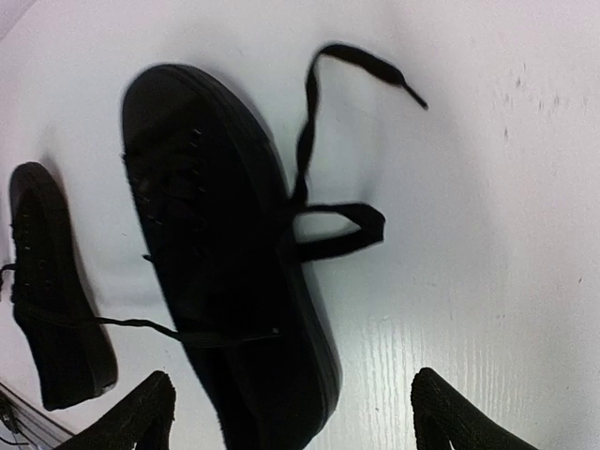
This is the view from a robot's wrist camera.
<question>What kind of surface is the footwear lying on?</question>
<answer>It is lying on a plain, white surface with a few faint marks.</answer>
<question>Who is nearer to the camera, the surface at <46, 263> or the spot near <403, 356>?</question>
<answer>spot near <403, 356></answer>
<question>What's the distance from my viewpoint to the black shoe near <216, 253>, in mm?</question>
<answer>157</answer>
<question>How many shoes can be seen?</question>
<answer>There are two shoes in view.</answer>
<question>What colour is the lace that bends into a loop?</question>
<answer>The lace is black.</answer>
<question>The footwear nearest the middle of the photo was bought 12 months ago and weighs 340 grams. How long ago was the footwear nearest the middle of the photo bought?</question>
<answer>12 months ago</answer>
